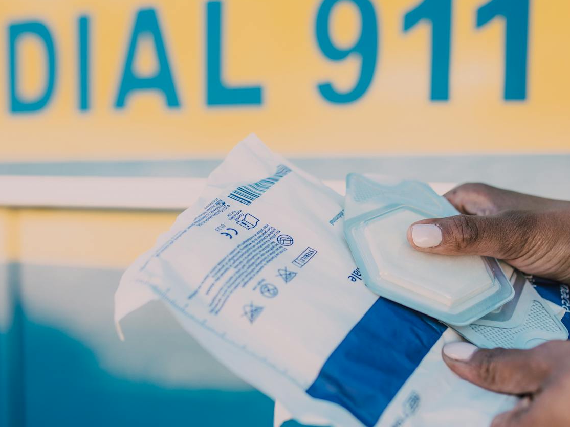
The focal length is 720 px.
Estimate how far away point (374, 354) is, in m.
0.434
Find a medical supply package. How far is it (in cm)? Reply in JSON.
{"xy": [323, 316], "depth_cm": 43.8}
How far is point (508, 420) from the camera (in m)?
0.411
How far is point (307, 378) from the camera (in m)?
0.409
